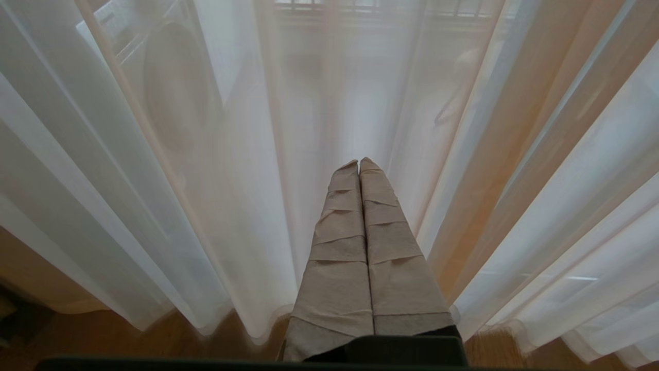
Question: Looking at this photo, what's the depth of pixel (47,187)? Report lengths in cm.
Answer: About 70.1 cm.

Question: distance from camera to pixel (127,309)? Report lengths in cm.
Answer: About 103.7 cm.

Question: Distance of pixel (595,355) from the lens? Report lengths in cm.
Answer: About 102.1 cm.

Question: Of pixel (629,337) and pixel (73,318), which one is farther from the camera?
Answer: Pixel (73,318).

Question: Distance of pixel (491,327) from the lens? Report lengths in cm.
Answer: About 110.4 cm.

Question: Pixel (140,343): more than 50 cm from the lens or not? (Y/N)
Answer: Y.

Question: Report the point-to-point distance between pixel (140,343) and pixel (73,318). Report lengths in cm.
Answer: About 27.0 cm.

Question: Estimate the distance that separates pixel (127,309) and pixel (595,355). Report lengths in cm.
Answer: About 147.6 cm.

